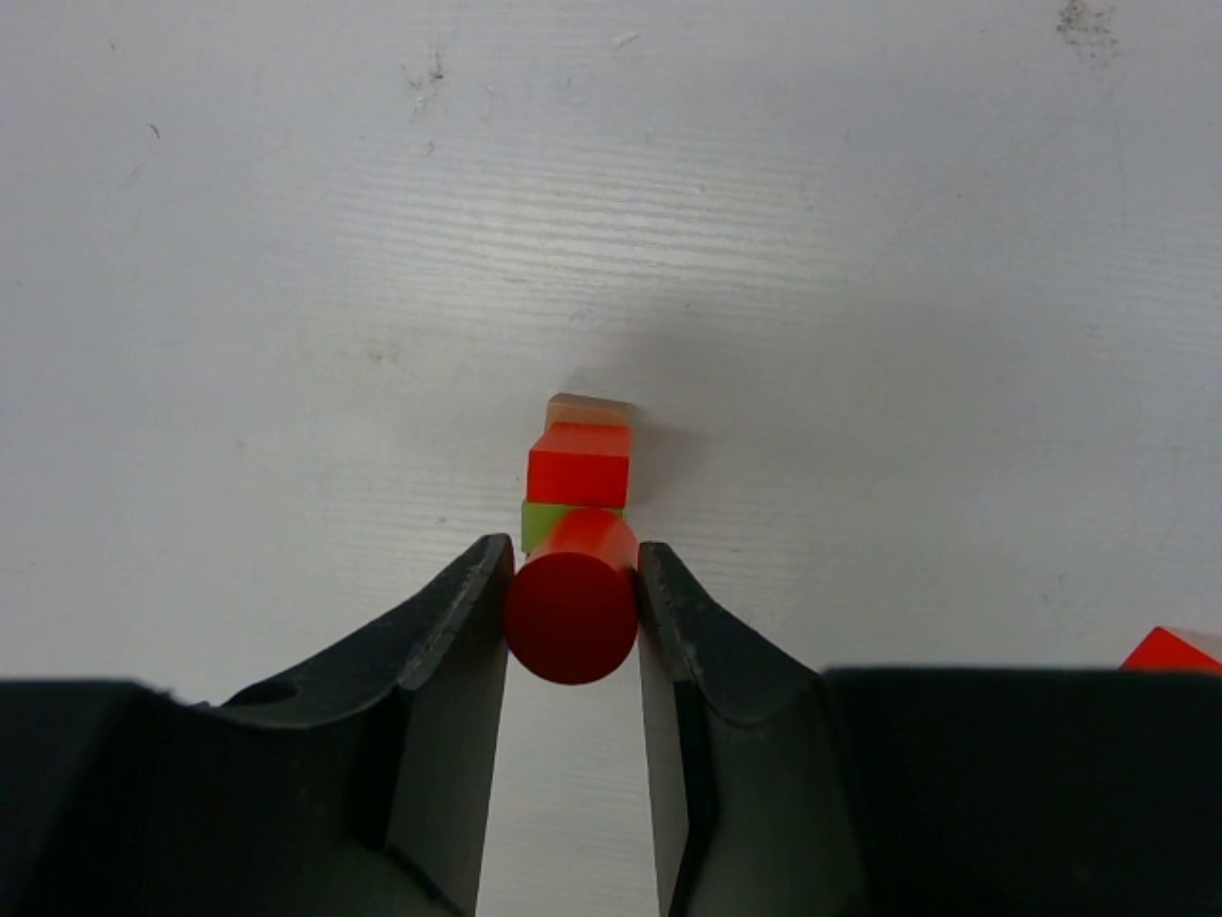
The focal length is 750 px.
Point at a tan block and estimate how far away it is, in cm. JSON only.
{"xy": [566, 409], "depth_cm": 23.0}
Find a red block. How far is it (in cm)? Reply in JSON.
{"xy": [579, 463], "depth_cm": 17.7}
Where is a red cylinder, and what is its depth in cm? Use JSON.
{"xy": [569, 602], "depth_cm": 13.2}
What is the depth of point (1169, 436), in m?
0.238
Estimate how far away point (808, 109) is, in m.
0.226
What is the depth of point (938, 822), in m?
0.030
